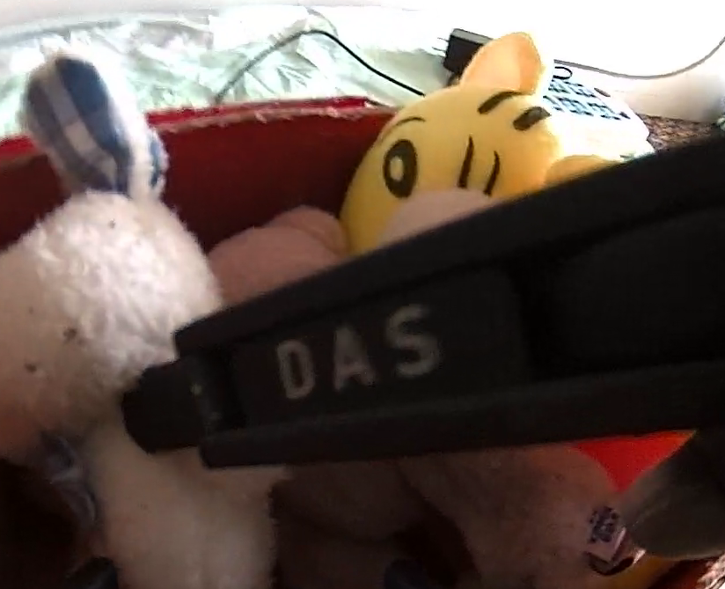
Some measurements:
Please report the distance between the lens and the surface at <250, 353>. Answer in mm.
100 millimetres
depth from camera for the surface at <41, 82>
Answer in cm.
15.0 centimetres
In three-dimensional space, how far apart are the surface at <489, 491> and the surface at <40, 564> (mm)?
144 millimetres
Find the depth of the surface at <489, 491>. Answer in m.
0.141 metres
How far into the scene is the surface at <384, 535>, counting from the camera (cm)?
16.2 centimetres
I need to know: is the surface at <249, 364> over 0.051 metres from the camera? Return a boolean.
true
